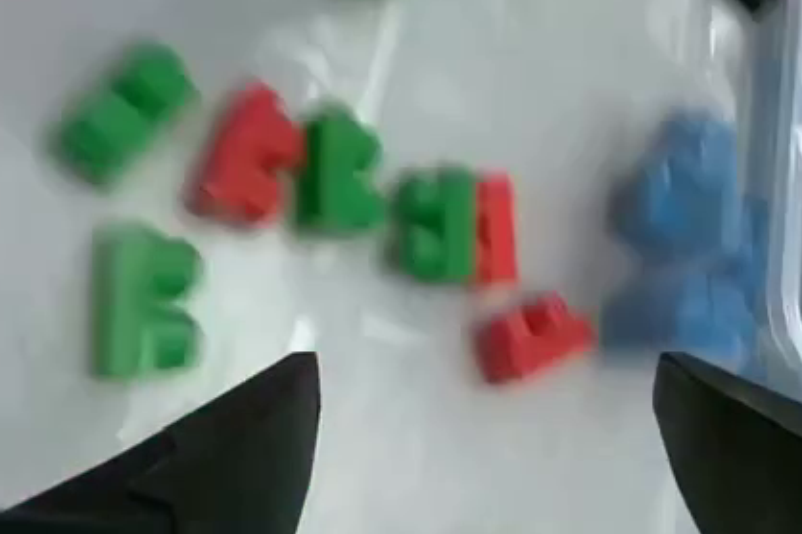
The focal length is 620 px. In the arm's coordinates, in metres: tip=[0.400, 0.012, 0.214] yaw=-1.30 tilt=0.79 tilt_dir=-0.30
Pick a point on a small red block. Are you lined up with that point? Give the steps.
Small red block: pixel (495, 193)
Going straight down, the gripper lands at: (228, 434)
Gap right in the picture ≈ 0.130 m
Gap up in the picture ≈ 0.136 m
Picture right, in the arm's axes = (cos(yaw), sin(yaw)) = (cos(-1.30), sin(-1.30)) = (0.267, -0.964)
Picture up, in the arm's axes = (-sin(yaw), cos(yaw)) = (0.964, 0.267)
Move = gap right × picture right + gap up × picture up = 0.130 × (0.267, -0.964) + 0.136 × (0.964, 0.267) = (0.166, -0.089) m
New position = tip + move = (0.400, 0.012) + (0.166, -0.089) = (0.566, -0.077) m
Distance to move = √(0.166² + (-0.089)²) = 0.188 m
Lined up (within 0.02 m)? 0.188 ≥ 0.02, so no
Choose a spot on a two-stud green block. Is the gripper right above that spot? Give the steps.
Two-stud green block: pixel (119, 116)
Going straight down, the gripper lands at: (228, 434)
Gap right in the picture ≈ -0.063 m
Gap up in the picture ≈ 0.123 m
Picture right, in the arm's axes = (cos(yaw), sin(yaw)) = (cos(-1.30), sin(-1.30)) = (0.267, -0.964)
Picture up, in the arm's axes = (-sin(yaw), cos(yaw)) = (0.964, 0.267)
Move = gap right × picture right + gap up × picture up = -0.063 × (0.267, -0.964) + 0.123 × (0.964, 0.267) = (0.102, 0.094) m
New position = tip + move = (0.400, 0.012) + (0.102, 0.094) = (0.502, 0.106) m
Distance to move = √(0.102² + 0.094²) = 0.139 m
Lined up (within 0.02 m)? 0.139 ≥ 0.02, so no
